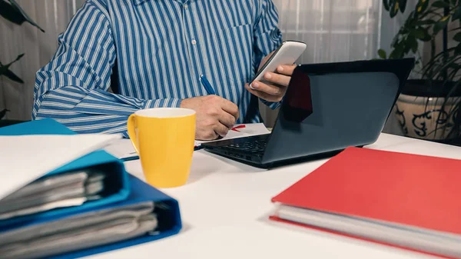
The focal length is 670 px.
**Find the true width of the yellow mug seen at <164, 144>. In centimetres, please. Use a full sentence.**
Measured across, the yellow mug seen at <164, 144> comes to 8.8 centimetres.

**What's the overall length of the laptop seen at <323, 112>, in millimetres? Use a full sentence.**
Based on the photo, the length of the laptop seen at <323, 112> is estimated at 328 millimetres.

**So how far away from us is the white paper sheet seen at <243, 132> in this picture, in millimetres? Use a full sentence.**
The white paper sheet seen at <243, 132> sits 1349 millimetres from the camera.

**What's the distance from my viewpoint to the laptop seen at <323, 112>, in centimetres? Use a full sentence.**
Seen from the camera, the laptop seen at <323, 112> lies at a depth of 106.5 centimetres.

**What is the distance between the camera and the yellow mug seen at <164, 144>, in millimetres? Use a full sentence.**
Looking through the camera, the yellow mug seen at <164, 144> is about 963 millimetres away.

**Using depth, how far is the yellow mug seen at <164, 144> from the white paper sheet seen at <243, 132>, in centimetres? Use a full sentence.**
The straight-line distance between the yellow mug seen at <164, 144> and the white paper sheet seen at <243, 132> is 40.5 centimetres.

